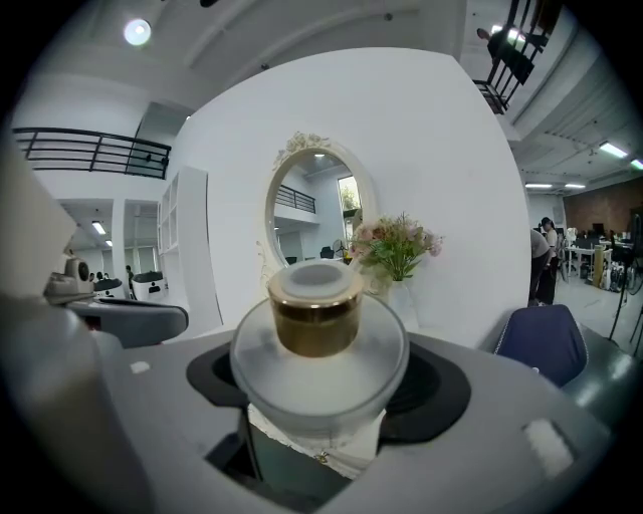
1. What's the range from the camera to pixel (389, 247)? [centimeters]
Close to 36.1cm.
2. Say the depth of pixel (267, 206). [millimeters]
The camera is 683mm from pixel (267, 206).
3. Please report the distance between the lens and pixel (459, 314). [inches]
About 16.3in from the camera.
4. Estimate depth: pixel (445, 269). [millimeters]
The camera is 431mm from pixel (445, 269).
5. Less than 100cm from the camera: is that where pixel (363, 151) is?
Yep.
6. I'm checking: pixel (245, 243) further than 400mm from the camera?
Yep.
